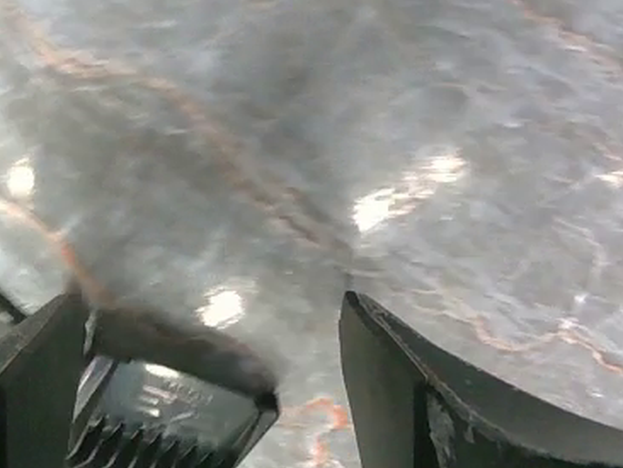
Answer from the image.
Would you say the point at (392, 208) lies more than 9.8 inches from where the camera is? No.
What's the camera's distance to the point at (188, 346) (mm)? Estimated at 158 millimetres.
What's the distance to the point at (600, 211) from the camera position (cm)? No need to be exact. It's 15 centimetres away.
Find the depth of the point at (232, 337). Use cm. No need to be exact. Maybe 16 centimetres.
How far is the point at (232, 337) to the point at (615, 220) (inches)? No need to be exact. Just about 4 inches.
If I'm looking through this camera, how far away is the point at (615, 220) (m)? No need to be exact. The point at (615, 220) sits about 0.16 metres away.
